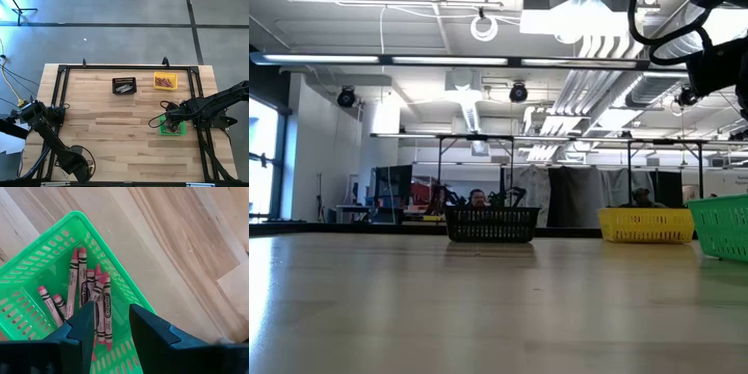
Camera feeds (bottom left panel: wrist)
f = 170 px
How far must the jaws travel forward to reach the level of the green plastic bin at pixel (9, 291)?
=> 5.7 cm
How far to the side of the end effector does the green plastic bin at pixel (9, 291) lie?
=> Left by 10.2 cm
